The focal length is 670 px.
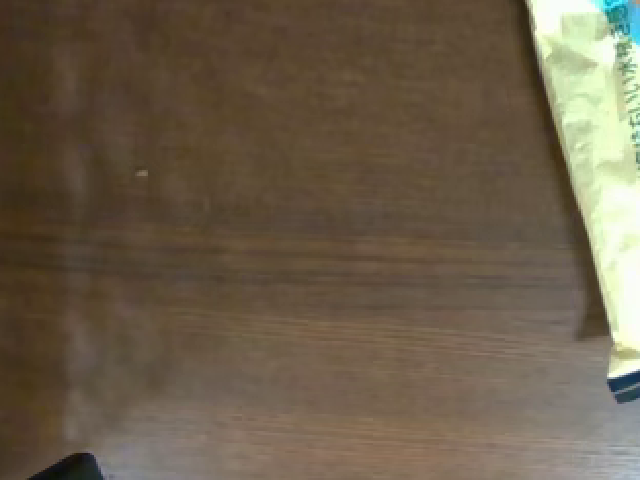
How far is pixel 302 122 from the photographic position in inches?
10.80

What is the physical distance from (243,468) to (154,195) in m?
0.128

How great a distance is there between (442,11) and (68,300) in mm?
196

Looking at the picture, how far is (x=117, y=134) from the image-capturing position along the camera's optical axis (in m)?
0.285

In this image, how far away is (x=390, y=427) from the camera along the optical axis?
29.9 centimetres

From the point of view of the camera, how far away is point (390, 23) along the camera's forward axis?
0.262 meters

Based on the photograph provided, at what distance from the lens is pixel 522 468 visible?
0.971 feet

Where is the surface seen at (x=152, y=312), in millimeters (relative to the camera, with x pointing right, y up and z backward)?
(-69, -31, -300)

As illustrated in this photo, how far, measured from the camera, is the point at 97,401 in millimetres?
313

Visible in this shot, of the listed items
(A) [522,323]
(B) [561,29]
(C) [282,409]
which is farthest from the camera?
(C) [282,409]

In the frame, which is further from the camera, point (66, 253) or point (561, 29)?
point (66, 253)

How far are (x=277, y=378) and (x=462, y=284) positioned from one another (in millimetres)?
91

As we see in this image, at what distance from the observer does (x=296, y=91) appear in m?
0.272

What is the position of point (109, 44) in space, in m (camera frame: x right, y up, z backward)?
(-0.080, 0.076, -0.278)

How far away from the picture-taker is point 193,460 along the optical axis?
1.030 ft

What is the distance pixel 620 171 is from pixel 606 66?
0.130 ft

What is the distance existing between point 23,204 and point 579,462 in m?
0.266

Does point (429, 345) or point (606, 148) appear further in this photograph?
point (429, 345)

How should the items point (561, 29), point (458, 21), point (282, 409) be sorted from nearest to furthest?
point (561, 29) → point (458, 21) → point (282, 409)

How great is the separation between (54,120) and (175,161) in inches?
1.93

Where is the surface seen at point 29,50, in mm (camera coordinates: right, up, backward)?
(-110, 73, -282)

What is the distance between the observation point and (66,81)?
283 mm

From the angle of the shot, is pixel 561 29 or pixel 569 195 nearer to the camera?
pixel 561 29
